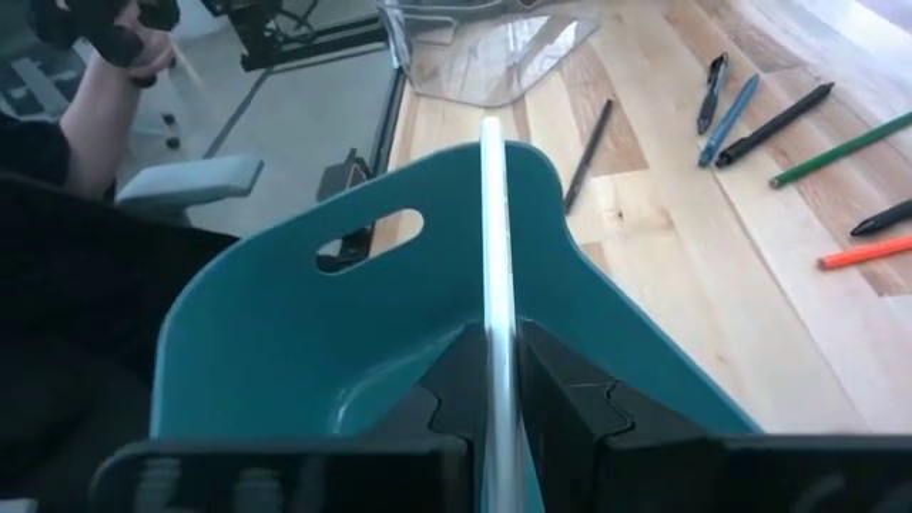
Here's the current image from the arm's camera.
How far to the left or right of where the gripper is pointing is the green pencil @ column 888, row 128? right: 311 millimeters
Along the gripper's axis, how far is the green pencil @ column 888, row 128 ahead of the jaws? 261 millimeters
what's the side-to-side gap from the fingers to the black pen @ column 875, row 220 right: 252 millimeters
Tell me the sideways distance I'd have to cover to line up with the orange pencil @ column 869, row 251. right: 237 millimeters
